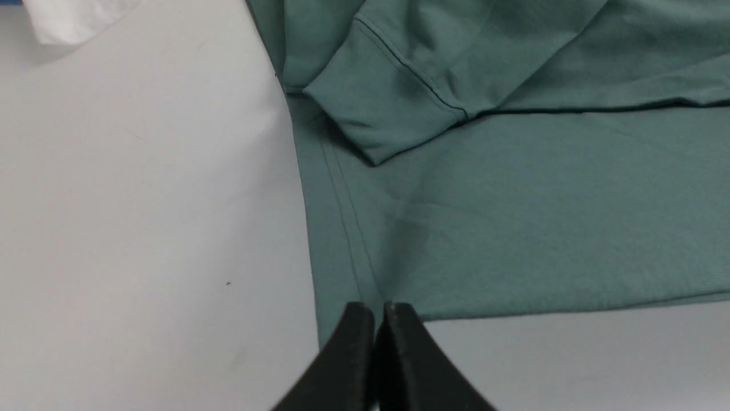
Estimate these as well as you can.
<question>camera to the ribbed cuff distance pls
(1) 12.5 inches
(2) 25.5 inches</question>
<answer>(1) 12.5 inches</answer>
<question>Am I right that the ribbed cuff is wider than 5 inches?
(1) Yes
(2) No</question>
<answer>(2) No</answer>
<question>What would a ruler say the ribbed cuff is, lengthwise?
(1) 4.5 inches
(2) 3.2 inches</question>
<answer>(2) 3.2 inches</answer>
